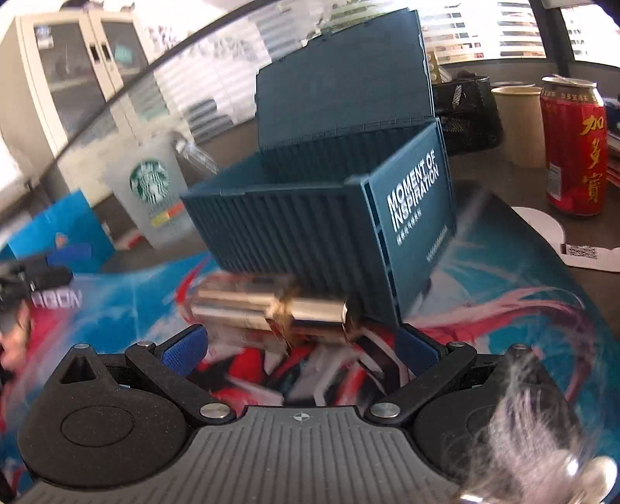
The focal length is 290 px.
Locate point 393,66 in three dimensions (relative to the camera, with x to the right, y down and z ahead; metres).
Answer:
(0.073, -0.142, 0.175)

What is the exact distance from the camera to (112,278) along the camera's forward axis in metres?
0.424

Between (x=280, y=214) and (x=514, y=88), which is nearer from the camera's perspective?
(x=280, y=214)

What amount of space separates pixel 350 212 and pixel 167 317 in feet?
0.759

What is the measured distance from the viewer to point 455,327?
14.2cm

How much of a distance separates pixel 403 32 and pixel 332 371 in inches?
9.56

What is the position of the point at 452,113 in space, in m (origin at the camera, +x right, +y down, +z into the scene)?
(0.235, -0.213, 0.354)

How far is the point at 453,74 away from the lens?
36.8 cm

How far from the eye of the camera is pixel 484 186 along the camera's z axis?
259 millimetres

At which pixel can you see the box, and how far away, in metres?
[310,221], 0.147 metres

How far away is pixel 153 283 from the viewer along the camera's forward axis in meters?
0.359

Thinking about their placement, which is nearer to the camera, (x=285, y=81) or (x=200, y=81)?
(x=285, y=81)

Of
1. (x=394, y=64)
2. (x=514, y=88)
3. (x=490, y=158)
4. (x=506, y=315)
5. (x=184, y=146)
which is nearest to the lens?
(x=506, y=315)

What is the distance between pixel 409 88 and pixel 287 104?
141mm

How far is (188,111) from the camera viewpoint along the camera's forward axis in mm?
530

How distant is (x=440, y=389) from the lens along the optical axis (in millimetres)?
62

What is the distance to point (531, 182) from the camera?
229 mm

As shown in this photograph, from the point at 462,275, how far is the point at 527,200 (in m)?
0.135
